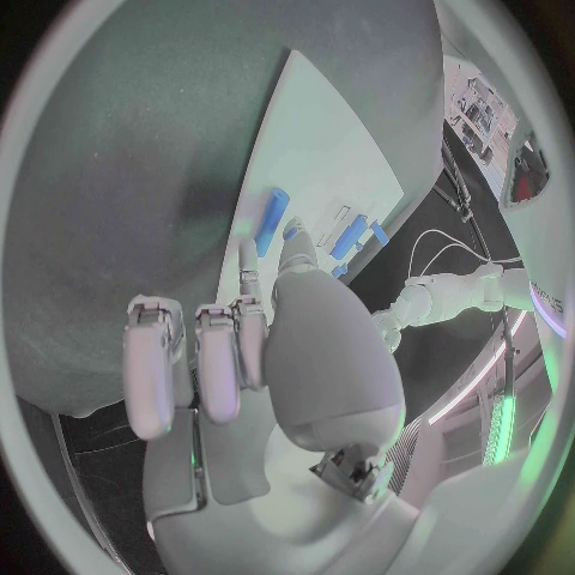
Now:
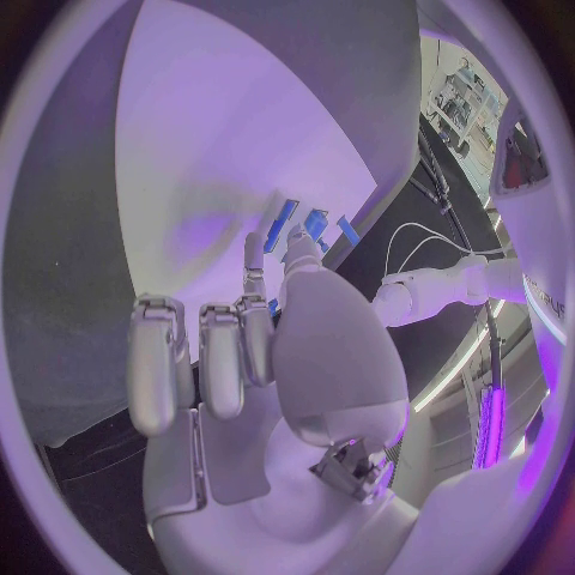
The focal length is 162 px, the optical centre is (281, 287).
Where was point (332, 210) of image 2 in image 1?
[368, 214]
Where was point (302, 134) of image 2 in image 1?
[357, 158]
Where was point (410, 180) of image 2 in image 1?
[434, 188]
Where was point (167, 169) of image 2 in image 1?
[279, 172]
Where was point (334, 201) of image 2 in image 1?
[368, 206]
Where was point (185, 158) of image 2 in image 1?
[291, 167]
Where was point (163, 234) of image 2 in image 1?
[262, 217]
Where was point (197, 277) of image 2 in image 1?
[269, 257]
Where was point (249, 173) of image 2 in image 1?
[323, 183]
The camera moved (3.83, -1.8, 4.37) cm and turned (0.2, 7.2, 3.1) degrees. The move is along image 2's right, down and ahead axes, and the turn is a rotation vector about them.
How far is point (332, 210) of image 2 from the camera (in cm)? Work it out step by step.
In image 1: (368, 214)
Lens distortion: too large to triangulate
Estimated depth: about 22.4 cm
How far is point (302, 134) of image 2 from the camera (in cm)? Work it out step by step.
In image 1: (357, 158)
Lens distortion: too large to triangulate
Estimated depth: about 9.8 cm
